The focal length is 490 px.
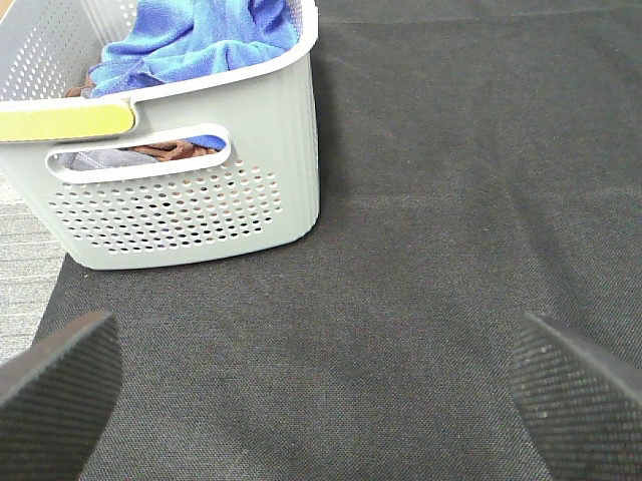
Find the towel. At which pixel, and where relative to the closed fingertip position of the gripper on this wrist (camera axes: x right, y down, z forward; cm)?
(191, 41), offset (-14.1, -22.7, 42.7)

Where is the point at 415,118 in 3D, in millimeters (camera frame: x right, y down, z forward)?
(108, -112, 556)

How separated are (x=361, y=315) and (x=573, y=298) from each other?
0.167 metres

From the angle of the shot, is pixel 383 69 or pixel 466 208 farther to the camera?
pixel 383 69

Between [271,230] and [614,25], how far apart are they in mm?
540

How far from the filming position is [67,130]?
300 mm

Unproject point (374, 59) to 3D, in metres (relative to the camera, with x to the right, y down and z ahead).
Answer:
(0.072, -0.205, 0.639)

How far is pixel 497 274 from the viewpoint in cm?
41.6

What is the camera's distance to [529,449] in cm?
32.7

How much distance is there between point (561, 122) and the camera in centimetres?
53.1

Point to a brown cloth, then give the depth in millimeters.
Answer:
[171,152], 470 millimeters

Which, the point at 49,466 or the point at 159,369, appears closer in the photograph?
the point at 49,466

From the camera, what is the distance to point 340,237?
17.90 inches

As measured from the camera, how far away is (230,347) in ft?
1.294

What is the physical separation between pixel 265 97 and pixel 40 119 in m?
0.133

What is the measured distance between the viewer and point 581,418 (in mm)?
95

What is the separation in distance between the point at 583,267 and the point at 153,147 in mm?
396

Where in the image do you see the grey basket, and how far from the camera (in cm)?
(201, 210), 38.7 cm

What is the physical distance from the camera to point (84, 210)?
0.375m

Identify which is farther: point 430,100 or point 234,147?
point 430,100
